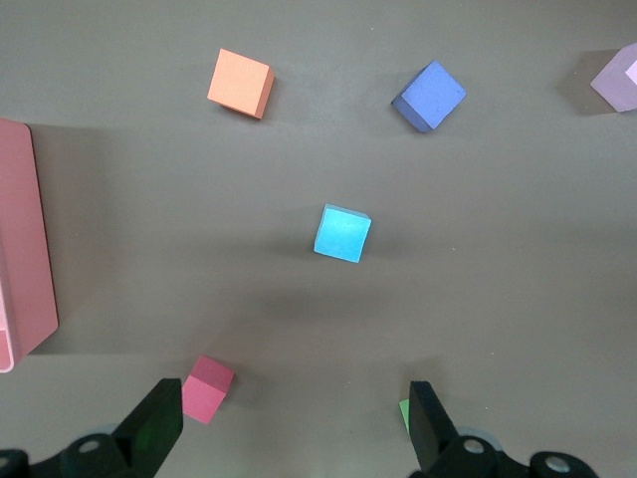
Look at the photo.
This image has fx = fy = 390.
Prompt: Suppose the sky-blue block at (343,228) is pushed on its left side, camera view. Does it slide toward the table block at (206,385)?
Response: no

Prompt: Asked which side of the table block at (206,385) the sky-blue block at (343,228) is on, which answer would be the truth, left or right?
Response: right

